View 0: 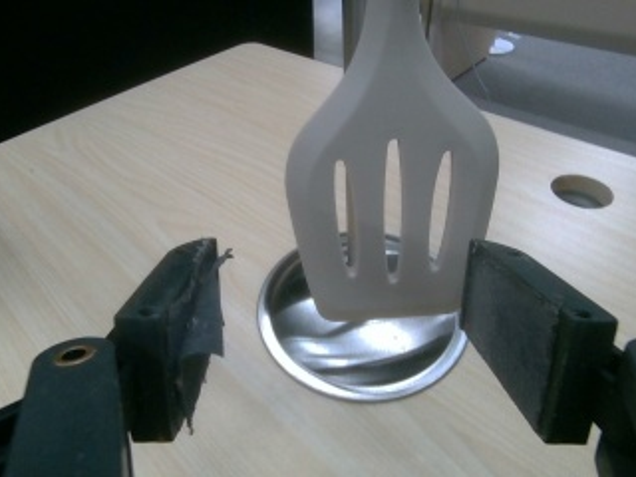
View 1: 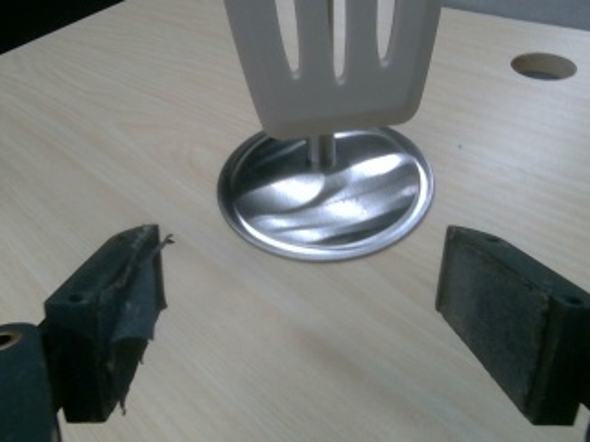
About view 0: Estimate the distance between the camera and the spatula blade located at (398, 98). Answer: 5.3 inches
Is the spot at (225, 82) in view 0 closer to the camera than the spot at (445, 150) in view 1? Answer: No
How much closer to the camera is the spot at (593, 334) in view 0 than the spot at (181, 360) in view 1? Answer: 5.3 inches
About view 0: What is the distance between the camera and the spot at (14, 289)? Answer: 13.1 inches
